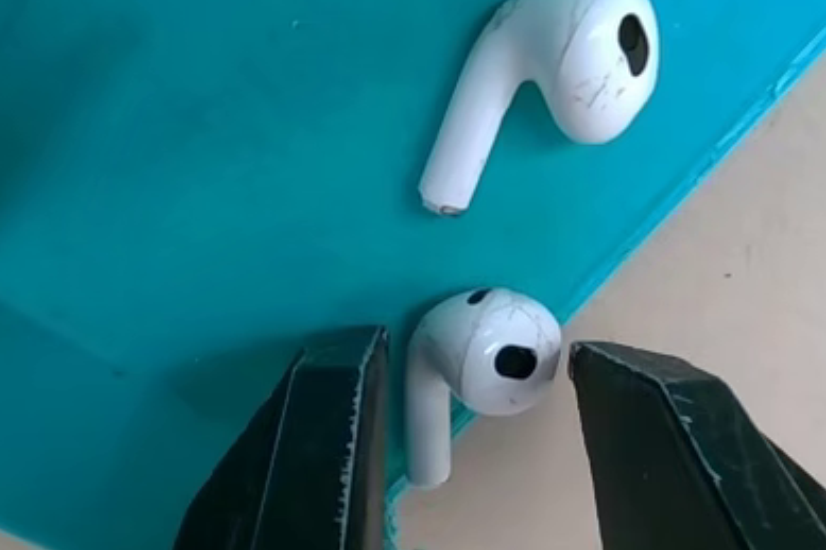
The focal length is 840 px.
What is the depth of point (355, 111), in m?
0.09
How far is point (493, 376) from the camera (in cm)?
9.0
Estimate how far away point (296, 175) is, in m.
0.09
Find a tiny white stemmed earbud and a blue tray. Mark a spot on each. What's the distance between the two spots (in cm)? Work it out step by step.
Tiny white stemmed earbud: at (485, 349), depth ~ 8.9 cm
Blue tray: at (130, 126), depth ~ 8.5 cm
Difference in the image plane ~ 4.3 cm
Depth difference = 8.9 - 8.5 = 0.4 cm
Distance = sqrt(difference in the image plane**2 + depth difference**2) = sqrt(4.3**2 + 0.4**2) = 4.3 cm
